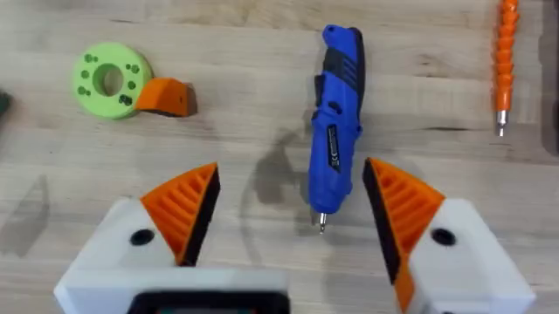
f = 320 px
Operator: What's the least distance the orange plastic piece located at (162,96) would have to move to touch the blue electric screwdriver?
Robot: 14.2 centimetres
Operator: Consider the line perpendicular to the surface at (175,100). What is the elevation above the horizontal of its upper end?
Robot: 1 degree
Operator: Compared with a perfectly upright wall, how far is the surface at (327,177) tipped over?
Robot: 83 degrees
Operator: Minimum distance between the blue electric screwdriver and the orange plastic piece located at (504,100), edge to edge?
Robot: 15.3 centimetres
